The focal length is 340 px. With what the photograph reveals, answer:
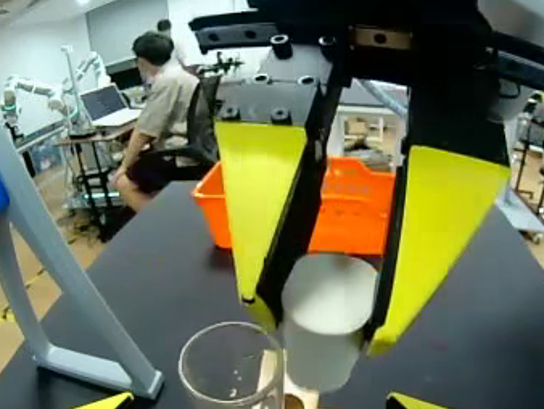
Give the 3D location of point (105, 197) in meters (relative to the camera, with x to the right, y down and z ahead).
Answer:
(-1.133, -0.088, 2.154)

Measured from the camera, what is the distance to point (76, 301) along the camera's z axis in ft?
0.707

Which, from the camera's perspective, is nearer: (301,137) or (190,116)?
(301,137)

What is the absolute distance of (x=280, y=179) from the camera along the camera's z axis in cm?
11.0

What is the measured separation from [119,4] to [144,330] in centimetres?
625.4

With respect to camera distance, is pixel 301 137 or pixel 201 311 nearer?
pixel 301 137

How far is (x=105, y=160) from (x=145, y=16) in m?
3.844

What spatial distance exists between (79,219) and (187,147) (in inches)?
59.61

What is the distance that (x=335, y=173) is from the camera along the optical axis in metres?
0.537

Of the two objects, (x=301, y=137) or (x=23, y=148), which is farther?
(x=23, y=148)

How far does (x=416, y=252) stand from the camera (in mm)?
90

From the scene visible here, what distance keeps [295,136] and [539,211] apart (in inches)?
112.34

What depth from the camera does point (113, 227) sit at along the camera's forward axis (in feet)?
7.165

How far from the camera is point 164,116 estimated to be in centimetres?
155.0

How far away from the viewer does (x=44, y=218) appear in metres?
0.198

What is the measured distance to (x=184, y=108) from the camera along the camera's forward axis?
1599 millimetres

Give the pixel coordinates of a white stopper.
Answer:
[330,335]

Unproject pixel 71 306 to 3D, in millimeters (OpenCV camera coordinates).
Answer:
(-265, 124, 380)
